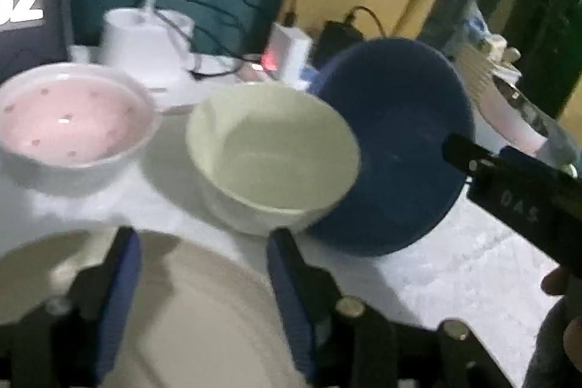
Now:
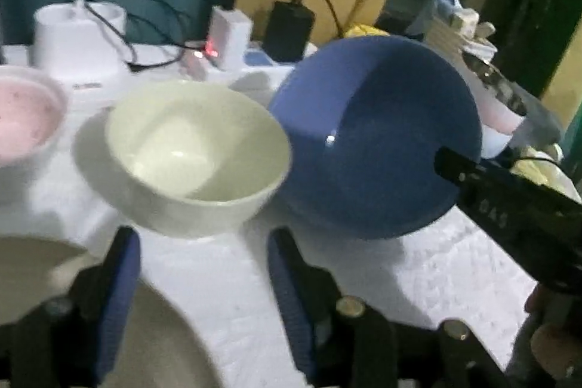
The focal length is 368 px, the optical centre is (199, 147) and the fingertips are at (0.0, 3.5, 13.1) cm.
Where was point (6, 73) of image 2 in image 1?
[85, 71]
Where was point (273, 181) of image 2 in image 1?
[341, 189]
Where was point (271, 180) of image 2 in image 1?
[340, 188]
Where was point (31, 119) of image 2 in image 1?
[108, 119]
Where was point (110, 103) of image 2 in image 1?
[178, 108]
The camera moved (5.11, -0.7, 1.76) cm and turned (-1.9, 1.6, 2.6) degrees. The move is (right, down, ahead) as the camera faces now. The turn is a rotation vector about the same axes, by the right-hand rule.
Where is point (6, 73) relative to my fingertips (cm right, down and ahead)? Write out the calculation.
Same point in image 1: (85, 71)
Lens distortion: too large to triangulate
Depth ≈ 26.4 cm
Right of the camera ≈ -15.6 cm
Down from the camera ≈ -6.0 cm
Offset = (right, down, depth) - fingertips = (-15.6, -6.0, 26.4) - (0.0, 3.5, 13.1) = (-15.6, -9.5, 13.3) cm
Would the fingertips close on that exact spot? no
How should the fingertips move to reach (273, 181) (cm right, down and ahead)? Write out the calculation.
Same point in image 1: (341, 189)
Lens distortion: too large to triangulate
Depth ≈ 22.6 cm
Right of the camera = (x - centre x) · depth / focal length = (273 - 199) · 22.6 / 368 = 4.5 cm
Down from the camera = (y - centre y) · depth / focal length = (181 - 147) · 22.6 / 368 = 2.1 cm
Offset = (right, down, depth) - fingertips = (4.5, 2.1, 22.6) - (0.0, 3.5, 13.1) = (4.5, -1.4, 9.5) cm
Would the fingertips close on that exact spot? no
